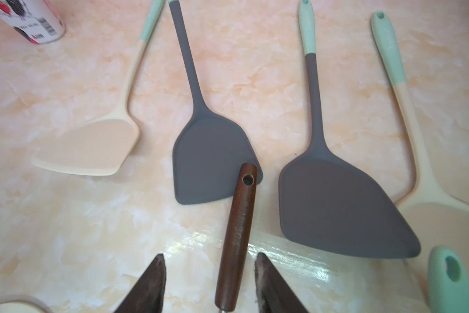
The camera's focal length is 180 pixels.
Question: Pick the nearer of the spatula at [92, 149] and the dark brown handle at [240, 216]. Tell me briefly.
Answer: The dark brown handle, by the look of it.

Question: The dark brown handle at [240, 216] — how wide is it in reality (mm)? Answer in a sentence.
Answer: I'd say 20 mm.

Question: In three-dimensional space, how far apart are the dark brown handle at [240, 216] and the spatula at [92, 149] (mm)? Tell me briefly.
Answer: Somewhere around 156 mm.

